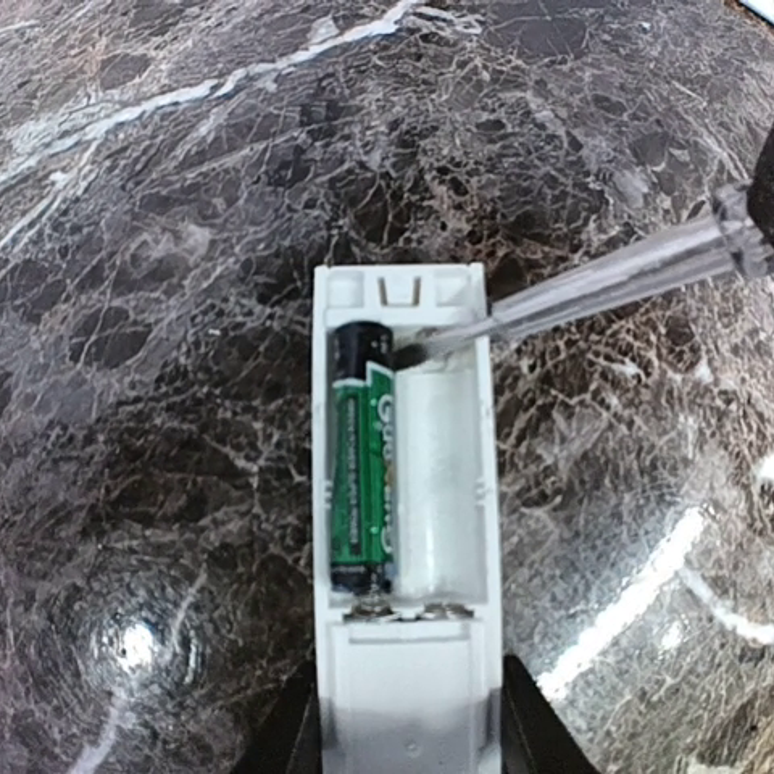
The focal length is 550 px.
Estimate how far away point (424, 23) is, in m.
0.14
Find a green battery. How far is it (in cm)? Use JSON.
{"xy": [365, 345], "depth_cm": 8.6}
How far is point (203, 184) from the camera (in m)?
0.12
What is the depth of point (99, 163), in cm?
11.9
